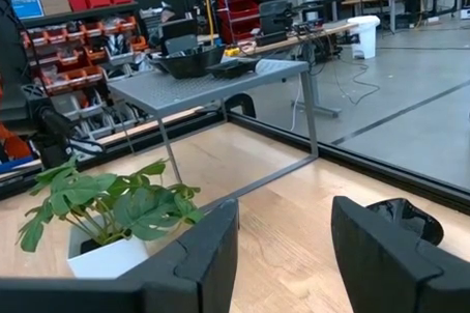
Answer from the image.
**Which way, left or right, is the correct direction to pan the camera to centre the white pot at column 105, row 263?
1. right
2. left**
2.

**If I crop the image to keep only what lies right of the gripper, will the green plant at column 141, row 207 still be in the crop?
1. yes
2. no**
2.

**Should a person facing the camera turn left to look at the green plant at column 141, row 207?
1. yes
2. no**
2.

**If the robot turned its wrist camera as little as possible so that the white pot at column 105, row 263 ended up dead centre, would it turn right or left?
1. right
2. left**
2.

